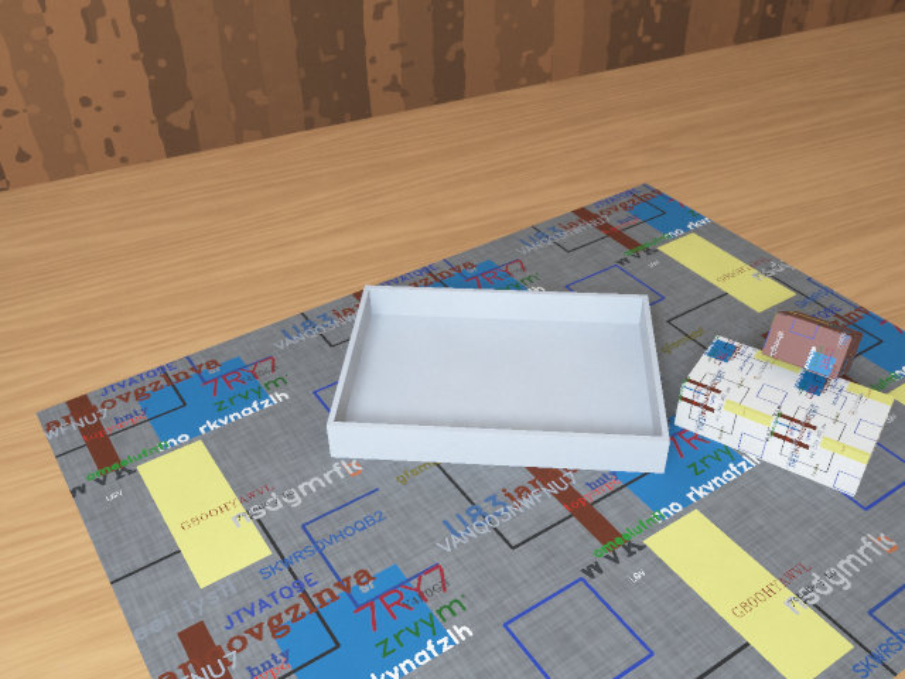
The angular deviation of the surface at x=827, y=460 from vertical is 0 deg.
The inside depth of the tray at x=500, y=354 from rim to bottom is 2.1 cm.
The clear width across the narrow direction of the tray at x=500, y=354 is 12.9 cm.
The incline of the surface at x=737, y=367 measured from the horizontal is 0 deg.
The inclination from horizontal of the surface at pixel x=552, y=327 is 2 deg.
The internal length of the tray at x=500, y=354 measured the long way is 18.1 cm.
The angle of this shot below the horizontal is 38 deg.
